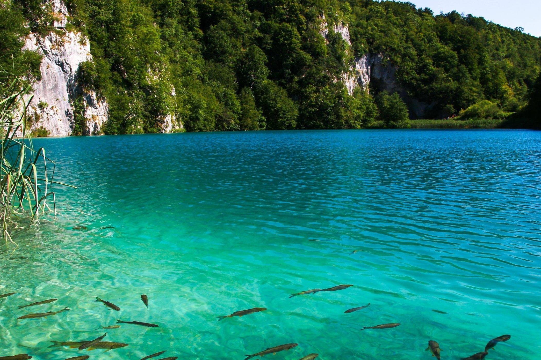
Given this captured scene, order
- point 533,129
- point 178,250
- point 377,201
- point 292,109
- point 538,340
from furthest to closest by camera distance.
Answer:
point 292,109 > point 533,129 > point 377,201 > point 178,250 > point 538,340

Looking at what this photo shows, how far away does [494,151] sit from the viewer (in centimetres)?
2361

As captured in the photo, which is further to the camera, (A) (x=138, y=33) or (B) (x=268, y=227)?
(A) (x=138, y=33)

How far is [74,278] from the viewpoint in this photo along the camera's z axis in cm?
547

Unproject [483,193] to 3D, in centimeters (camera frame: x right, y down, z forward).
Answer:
(535, 35, 1121)

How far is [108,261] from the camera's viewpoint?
6.16 meters

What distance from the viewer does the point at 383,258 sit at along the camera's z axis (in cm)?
625

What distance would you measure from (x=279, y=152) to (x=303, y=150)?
2.08 m

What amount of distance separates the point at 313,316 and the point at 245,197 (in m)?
6.75

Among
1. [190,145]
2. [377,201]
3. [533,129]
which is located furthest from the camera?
[533,129]

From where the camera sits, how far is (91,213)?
932 centimetres

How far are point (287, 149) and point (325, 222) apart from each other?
18570 mm

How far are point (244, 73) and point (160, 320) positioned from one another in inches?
3055

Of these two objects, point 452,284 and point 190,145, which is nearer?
point 452,284

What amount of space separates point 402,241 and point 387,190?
4.99 metres

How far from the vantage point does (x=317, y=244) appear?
6.99m

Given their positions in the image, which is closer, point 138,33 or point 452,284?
point 452,284

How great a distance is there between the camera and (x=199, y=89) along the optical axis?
65518 mm

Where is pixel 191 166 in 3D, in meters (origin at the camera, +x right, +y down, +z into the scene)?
(-3.26, -0.54, 18.09)

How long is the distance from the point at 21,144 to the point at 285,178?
920 cm

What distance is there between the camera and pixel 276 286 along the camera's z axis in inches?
210

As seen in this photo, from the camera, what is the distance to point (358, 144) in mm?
31014

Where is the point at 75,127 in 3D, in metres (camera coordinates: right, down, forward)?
(-20.88, -5.62, 46.83)
